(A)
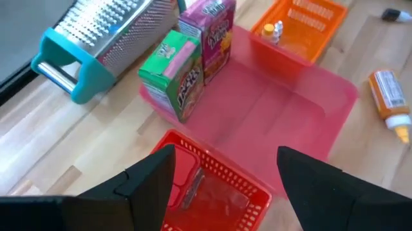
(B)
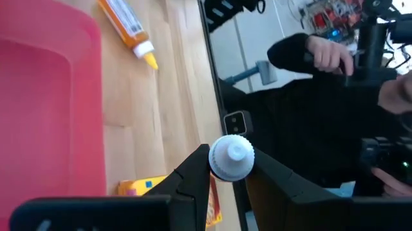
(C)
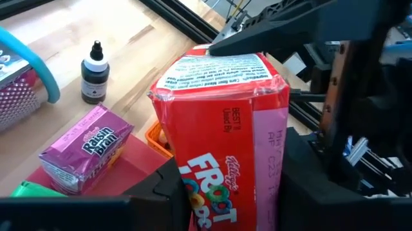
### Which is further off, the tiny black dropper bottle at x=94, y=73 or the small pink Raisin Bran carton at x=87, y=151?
the tiny black dropper bottle

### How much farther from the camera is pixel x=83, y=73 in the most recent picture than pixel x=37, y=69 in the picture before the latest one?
2.4 inches

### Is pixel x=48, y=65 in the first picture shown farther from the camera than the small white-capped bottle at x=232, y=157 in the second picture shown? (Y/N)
Y

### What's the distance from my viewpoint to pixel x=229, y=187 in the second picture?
14.9 inches

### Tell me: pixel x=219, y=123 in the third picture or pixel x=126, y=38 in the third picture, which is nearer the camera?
pixel x=219, y=123 in the third picture

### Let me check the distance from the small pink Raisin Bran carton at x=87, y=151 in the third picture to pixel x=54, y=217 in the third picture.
6.5 inches

